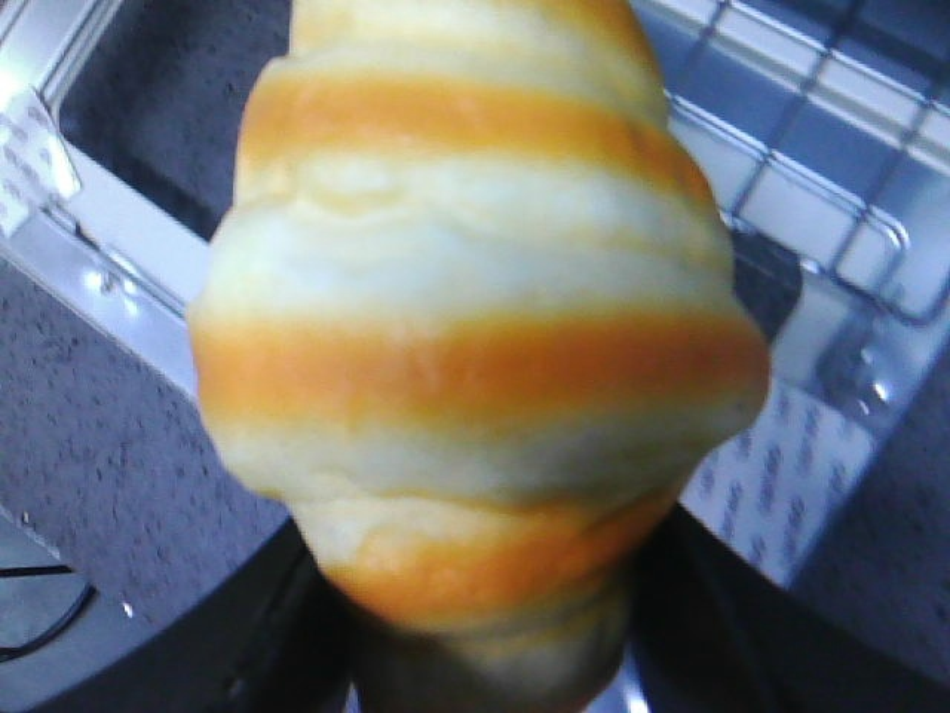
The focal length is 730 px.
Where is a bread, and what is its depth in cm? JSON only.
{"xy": [477, 345], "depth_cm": 7.5}
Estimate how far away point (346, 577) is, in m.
0.08
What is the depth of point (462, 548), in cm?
7.9
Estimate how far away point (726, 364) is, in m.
0.09
